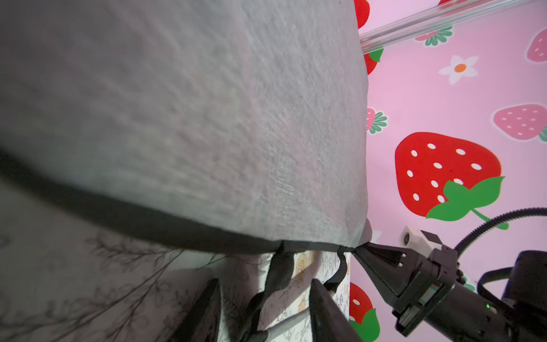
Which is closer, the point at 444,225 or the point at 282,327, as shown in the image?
the point at 282,327

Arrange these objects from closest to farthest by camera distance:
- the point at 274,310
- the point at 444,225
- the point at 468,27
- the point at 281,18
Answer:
the point at 281,18 < the point at 274,310 < the point at 444,225 < the point at 468,27

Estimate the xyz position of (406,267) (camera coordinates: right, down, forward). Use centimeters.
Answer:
(15.7, 9.5, 21.5)

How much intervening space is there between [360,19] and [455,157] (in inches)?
14.75

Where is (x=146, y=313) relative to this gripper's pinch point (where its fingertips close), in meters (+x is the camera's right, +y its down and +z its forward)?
(-0.041, -0.007, -0.030)

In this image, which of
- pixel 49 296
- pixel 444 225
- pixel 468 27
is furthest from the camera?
pixel 468 27

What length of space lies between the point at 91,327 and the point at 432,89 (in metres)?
0.62

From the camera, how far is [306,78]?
113 mm

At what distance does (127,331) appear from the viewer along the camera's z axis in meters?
0.06

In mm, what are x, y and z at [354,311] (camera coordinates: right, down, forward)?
(207, 296, 448)

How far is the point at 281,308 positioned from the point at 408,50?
0.62 metres

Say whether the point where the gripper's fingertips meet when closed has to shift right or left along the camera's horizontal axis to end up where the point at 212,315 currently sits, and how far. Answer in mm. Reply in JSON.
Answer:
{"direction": "left", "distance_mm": 22}

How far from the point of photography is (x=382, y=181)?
459 mm

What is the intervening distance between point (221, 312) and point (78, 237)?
6.9 centimetres

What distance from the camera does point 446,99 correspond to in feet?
1.38

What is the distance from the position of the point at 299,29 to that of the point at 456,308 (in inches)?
10.40

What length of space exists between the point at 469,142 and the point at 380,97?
0.20 m

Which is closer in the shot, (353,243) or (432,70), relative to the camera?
(353,243)

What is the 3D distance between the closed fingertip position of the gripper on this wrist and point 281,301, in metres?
0.06

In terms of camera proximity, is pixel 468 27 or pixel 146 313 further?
pixel 468 27

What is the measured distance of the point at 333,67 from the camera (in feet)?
0.51

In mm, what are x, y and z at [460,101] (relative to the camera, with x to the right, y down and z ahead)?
(413, -152, 406)

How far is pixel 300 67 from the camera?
105 millimetres

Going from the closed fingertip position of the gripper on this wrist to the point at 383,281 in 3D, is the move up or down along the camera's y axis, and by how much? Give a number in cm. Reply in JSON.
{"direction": "down", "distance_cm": 6.1}

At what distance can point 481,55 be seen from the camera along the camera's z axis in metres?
0.40

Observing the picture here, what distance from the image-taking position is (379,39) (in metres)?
0.49

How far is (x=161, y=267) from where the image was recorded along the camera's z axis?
69 mm
